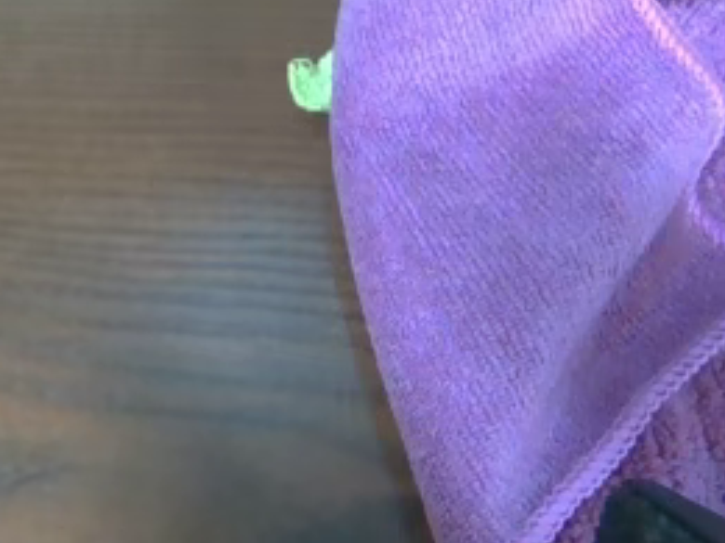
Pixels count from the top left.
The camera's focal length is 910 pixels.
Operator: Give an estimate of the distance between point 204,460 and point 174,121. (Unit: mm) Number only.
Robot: 93
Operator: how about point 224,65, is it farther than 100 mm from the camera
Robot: yes
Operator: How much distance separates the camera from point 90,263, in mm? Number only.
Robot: 213
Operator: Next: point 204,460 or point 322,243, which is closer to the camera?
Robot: point 204,460
